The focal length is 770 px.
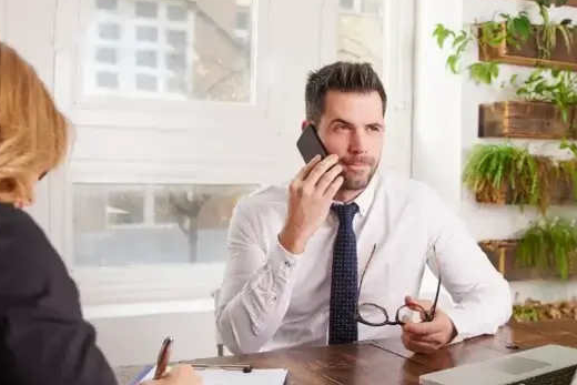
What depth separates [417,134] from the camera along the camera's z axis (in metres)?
3.03

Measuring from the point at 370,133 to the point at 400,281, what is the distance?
416mm

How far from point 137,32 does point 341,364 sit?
1514 millimetres

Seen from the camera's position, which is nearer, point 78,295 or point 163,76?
point 78,295

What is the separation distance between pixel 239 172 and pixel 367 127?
733 mm

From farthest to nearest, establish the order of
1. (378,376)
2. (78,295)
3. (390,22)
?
(390,22) → (378,376) → (78,295)

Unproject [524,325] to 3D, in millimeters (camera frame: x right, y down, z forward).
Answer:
(564, 318, 1830)

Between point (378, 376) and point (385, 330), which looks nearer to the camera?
point (378, 376)

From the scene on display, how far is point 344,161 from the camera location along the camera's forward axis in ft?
6.86

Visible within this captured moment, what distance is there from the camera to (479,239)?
9.58 feet

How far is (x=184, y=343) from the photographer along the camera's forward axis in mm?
2536

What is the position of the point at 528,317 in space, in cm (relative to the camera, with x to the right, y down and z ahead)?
(91, 47, 288)

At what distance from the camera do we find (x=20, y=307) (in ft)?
2.61

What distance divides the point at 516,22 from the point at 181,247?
1.49m

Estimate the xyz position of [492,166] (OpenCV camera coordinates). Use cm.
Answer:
(75, -9, 281)

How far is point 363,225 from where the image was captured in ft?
7.03

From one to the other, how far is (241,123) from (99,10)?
0.60m

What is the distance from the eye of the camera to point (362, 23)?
2945mm

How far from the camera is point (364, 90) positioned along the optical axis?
2099 millimetres

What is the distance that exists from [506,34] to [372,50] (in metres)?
0.52

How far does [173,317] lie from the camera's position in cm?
251

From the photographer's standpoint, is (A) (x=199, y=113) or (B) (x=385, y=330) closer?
(B) (x=385, y=330)

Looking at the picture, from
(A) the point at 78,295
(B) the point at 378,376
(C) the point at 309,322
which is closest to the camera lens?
(A) the point at 78,295
